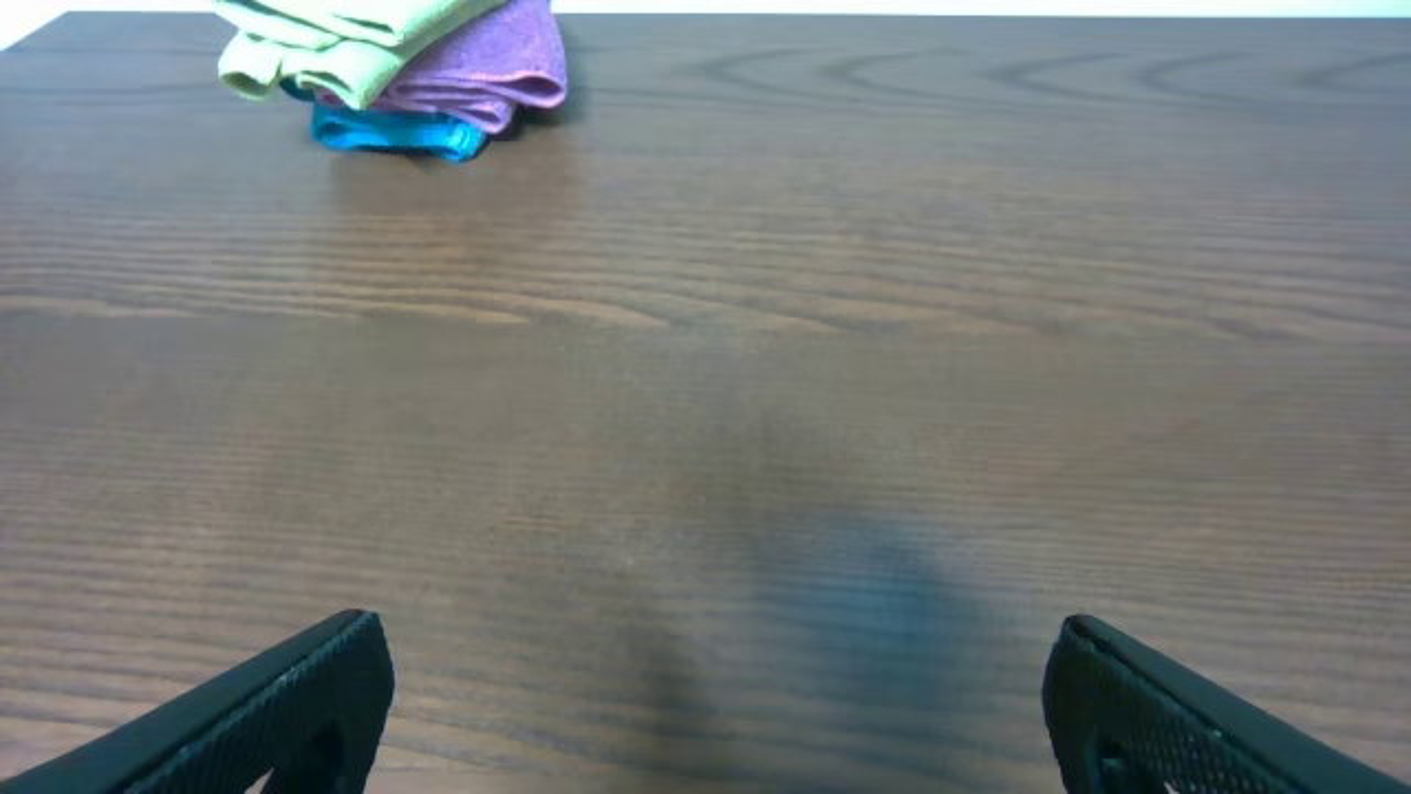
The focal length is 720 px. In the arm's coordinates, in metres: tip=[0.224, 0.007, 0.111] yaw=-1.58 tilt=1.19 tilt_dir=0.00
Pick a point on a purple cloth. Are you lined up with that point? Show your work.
Purple cloth: pixel (492, 67)
Going straight down, the gripper lands: below the picture
Error right in the picture: about -0.120 m
Error up in the picture: about 0.346 m
Picture right, in the arm's axes = (cos(yaw), sin(yaw)) = (cos(-1.58), sin(-1.58)) = (-0.009, -1.000)
Picture up, in the arm's axes = (-sin(yaw), cos(yaw)) = (1.000, -0.009)
Move = error right * picture right + error up * picture up = -0.120 * (-0.009, -1.000) + 0.346 * (1.000, -0.009) = (0.347, 0.117) m
Target = tip + move = (0.224, 0.007) + (0.347, 0.117) = (0.571, 0.124) m
Length of the move = sqrt(0.347^2 + 0.117^2) = 0.366 m
Lined up (within 0.02 m)? 0.366 >= 0.02, so no
